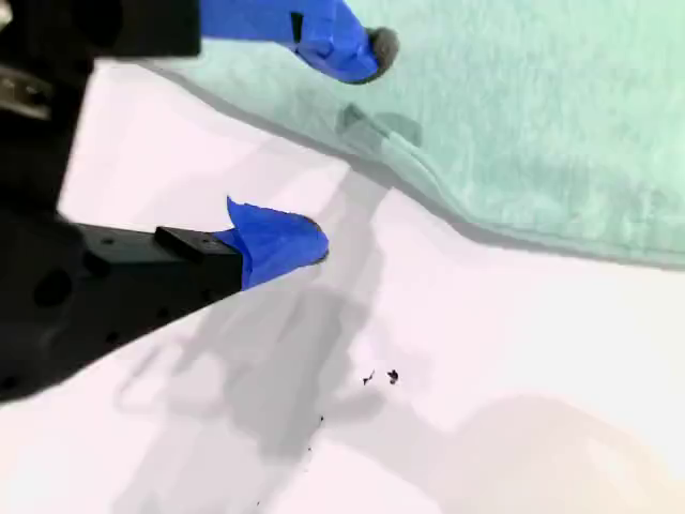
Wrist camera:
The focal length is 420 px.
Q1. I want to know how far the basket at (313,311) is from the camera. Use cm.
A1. No basket visible

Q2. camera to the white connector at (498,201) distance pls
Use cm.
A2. No white connector visible

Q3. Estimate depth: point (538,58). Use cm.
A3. 17.5

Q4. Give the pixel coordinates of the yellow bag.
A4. No yellow bag in this image

